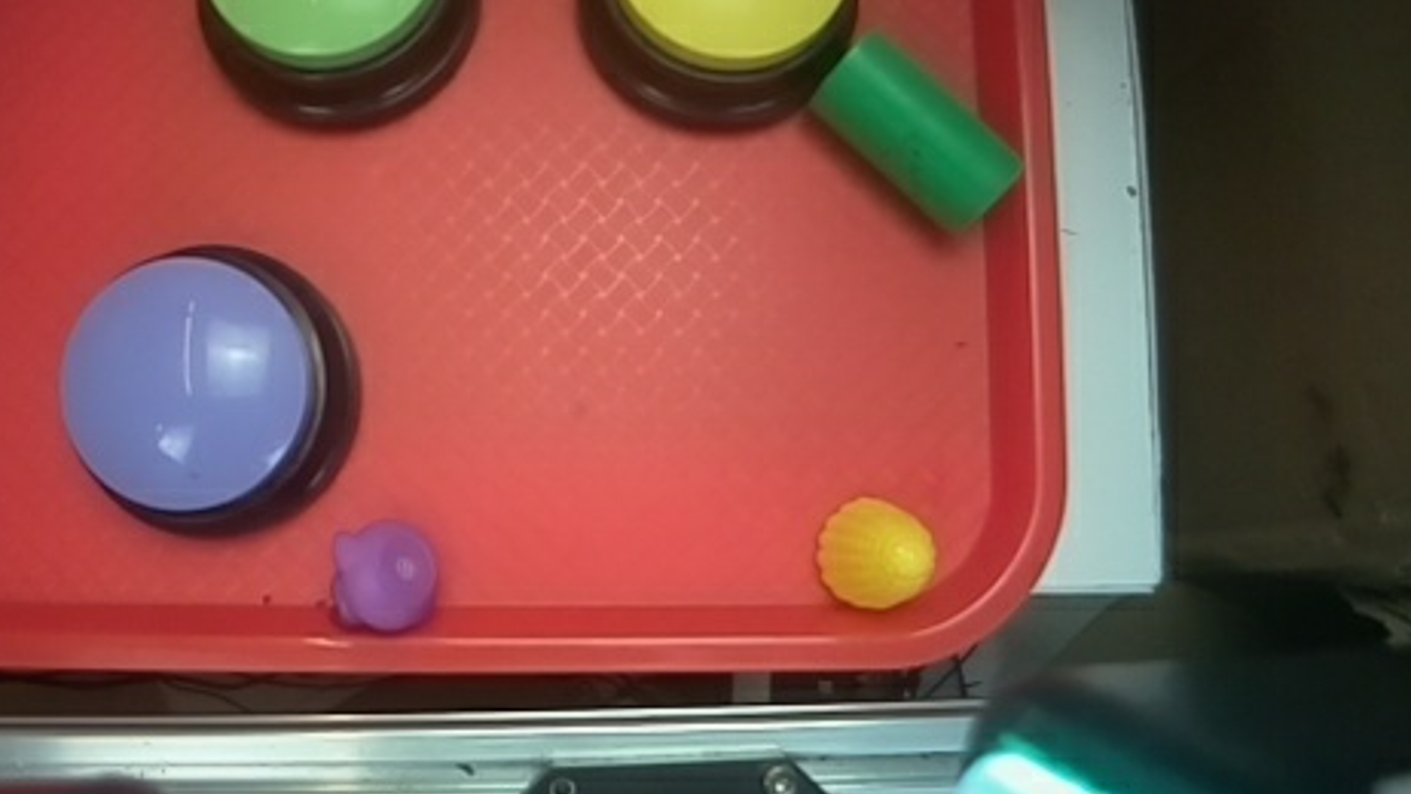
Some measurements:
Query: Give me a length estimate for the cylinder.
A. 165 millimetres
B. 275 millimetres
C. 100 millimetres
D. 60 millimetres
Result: D. 60 millimetres
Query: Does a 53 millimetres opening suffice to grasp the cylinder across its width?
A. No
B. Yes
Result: B. Yes
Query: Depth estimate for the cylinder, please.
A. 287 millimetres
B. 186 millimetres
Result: A. 287 millimetres
